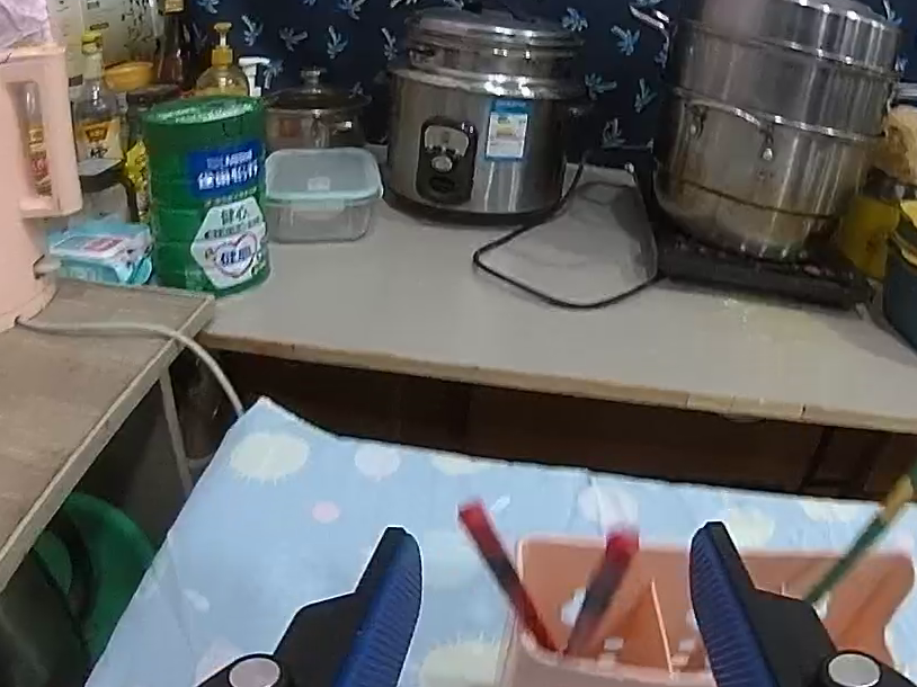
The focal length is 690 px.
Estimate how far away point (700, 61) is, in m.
0.722
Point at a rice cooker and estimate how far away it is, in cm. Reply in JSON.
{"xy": [490, 92], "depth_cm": 77.4}
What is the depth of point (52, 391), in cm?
43.7
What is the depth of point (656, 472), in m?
0.789
